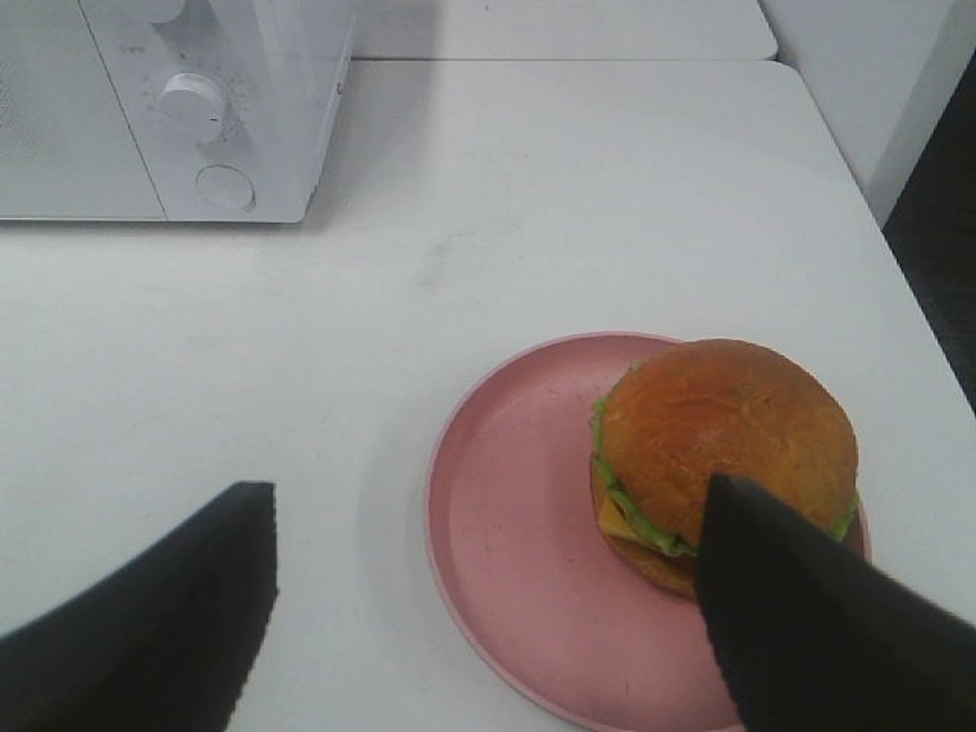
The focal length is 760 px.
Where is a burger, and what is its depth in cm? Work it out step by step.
Position in the image: (726, 427)
Edge pixels: (596, 503), (846, 414)
Size in pixels = √((846 − 596)² + (503 − 414)²) = 265 px
Real size ≈ 11.1 cm
Depth = focal length × real size / size in pixels = 760 × 11.1 / 265 = 31.8 cm
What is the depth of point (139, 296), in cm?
49.6
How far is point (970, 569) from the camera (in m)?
0.37
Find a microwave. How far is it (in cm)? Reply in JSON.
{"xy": [168, 107], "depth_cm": 43.3}
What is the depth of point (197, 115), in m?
0.44
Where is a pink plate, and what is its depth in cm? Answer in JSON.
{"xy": [510, 520], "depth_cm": 37.9}
